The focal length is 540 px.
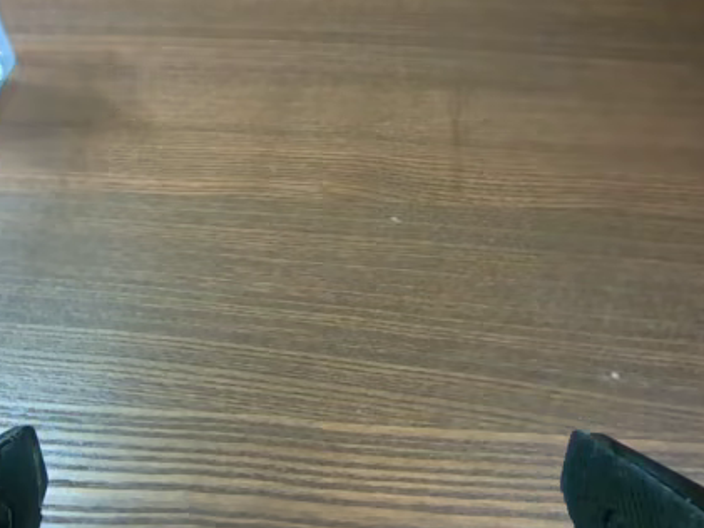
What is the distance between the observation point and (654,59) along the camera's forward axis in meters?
0.37

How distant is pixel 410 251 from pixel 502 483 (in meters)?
0.11

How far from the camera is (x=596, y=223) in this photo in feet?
0.92

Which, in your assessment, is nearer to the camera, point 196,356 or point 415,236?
point 196,356

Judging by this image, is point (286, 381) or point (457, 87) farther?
point (457, 87)

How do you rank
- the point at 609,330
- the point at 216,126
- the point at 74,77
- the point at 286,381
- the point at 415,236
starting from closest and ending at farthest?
the point at 286,381, the point at 609,330, the point at 415,236, the point at 216,126, the point at 74,77

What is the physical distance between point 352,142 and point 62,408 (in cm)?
19.9

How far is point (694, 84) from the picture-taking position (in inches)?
13.98

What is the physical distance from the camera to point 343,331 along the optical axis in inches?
9.35

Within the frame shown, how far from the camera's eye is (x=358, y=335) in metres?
0.24

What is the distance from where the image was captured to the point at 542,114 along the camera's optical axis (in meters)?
0.33

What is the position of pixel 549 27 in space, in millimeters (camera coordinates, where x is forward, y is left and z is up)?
(393, -140, 169)

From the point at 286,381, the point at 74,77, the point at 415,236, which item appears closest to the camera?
the point at 286,381

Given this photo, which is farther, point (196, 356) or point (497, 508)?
point (196, 356)

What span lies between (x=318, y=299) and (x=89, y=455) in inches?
4.39

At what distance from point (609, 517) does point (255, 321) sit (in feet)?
0.57

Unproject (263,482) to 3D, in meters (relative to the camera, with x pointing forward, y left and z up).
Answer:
(0.198, 0.033, -0.080)

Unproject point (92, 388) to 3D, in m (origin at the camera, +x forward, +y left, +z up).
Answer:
(0.216, 0.106, -0.051)

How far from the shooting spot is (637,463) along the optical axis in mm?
80

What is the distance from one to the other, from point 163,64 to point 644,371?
1.075ft

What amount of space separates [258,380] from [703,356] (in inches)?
7.39

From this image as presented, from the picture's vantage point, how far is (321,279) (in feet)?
0.83

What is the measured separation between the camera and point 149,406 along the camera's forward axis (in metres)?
0.21
